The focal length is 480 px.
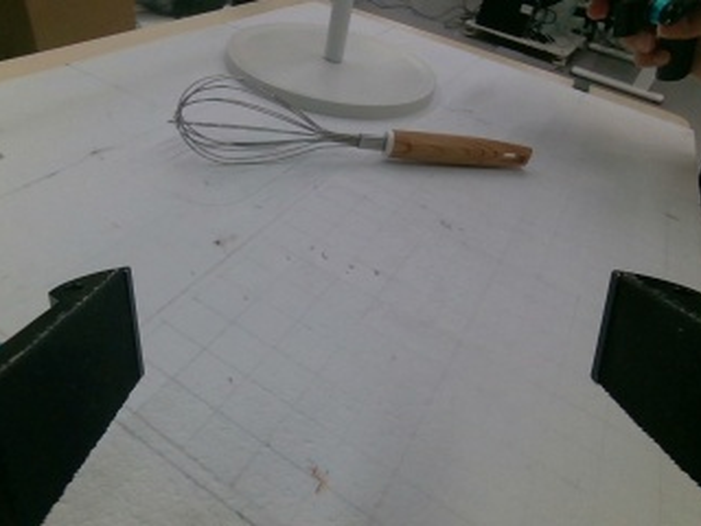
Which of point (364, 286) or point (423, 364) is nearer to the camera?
point (423, 364)

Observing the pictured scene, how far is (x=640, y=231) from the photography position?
1.198 feet

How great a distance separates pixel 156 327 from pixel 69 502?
0.08m

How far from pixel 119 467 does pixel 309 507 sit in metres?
0.07

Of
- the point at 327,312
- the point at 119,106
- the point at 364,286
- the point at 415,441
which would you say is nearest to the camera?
the point at 415,441

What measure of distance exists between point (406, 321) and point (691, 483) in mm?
137

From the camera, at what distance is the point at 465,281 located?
28.0cm

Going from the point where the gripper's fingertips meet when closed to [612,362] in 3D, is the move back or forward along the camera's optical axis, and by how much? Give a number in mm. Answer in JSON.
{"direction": "back", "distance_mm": 27}

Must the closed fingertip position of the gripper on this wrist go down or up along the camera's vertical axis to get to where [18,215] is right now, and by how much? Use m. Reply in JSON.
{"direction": "up", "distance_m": 0.033}

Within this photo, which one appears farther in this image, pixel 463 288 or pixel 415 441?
pixel 463 288

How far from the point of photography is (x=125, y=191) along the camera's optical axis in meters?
0.28

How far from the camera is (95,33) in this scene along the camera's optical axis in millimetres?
1536

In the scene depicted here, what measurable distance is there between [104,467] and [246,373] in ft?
0.21

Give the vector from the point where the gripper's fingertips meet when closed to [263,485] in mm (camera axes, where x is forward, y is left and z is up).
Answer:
(56, 34, -73)

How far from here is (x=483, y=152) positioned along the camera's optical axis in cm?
37.4

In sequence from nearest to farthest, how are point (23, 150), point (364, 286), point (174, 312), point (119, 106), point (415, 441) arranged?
point (415, 441)
point (174, 312)
point (364, 286)
point (23, 150)
point (119, 106)

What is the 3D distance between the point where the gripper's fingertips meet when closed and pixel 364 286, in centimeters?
14.5

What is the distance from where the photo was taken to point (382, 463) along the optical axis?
0.19 meters

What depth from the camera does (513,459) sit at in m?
0.20

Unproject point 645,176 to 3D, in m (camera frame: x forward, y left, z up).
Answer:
(0.442, -0.264, 0.078)

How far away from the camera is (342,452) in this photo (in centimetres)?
18.6

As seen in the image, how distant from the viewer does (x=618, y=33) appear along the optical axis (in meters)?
0.34

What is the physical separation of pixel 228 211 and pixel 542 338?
19.0 centimetres

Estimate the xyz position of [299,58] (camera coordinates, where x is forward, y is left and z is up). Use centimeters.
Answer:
(46.2, 5.1, 20.1)

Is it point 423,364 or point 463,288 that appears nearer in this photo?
point 423,364

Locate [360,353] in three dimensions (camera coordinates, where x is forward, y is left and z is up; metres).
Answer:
(0.224, -0.004, -0.043)

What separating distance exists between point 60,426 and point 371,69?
466 mm
